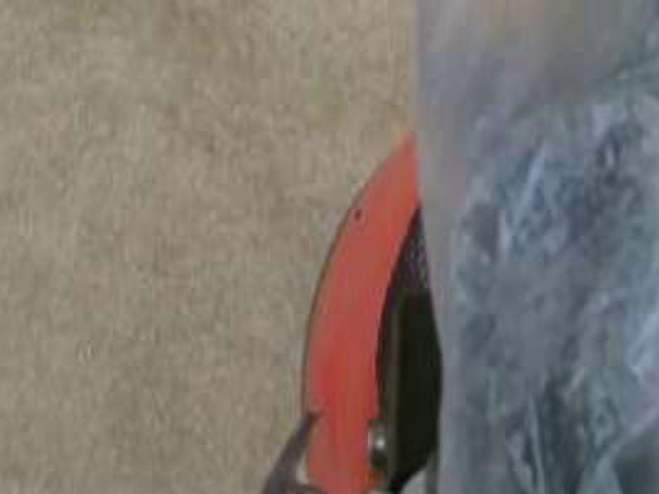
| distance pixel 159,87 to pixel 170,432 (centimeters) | 17.9 |
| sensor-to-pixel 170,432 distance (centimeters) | 46.8 |
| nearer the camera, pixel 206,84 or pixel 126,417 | pixel 126,417 |
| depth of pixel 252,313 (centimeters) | 50.5 |
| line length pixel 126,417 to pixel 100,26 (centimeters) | 20.6 |
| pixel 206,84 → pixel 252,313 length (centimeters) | 13.0 |
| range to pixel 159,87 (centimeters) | 55.0 |
